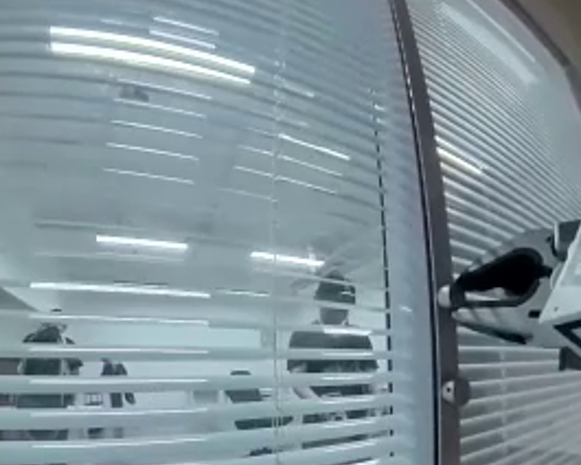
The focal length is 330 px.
the point at (516, 389) camera depth: 0.356 m
camera depth of the small stud located at (454, 393): 0.266 m
distance from camera to the point at (42, 148): 0.235 m
the point at (187, 380) depth: 0.211 m
straight-line distance the small stud located at (454, 393) to the point at (167, 360): 0.260 m
measured distance the point at (492, 305) to the point at (251, 338): 0.202 m
depth separation the point at (167, 360) to the point at (492, 305): 0.033 m
the point at (251, 338) depth value: 0.244 m
